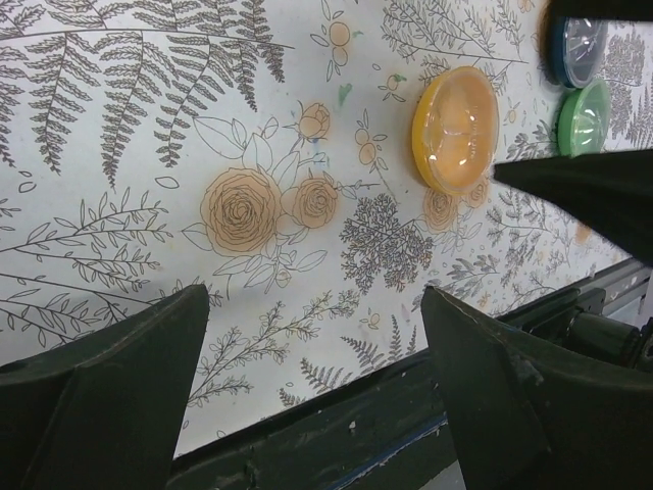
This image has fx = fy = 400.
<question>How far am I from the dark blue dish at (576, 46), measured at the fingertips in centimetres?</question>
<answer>31.1cm in a straight line.</answer>
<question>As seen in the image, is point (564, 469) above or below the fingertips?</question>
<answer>In the image, point (564, 469) is below the fingertips.</answer>
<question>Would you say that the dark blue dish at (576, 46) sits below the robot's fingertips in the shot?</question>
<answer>No.</answer>
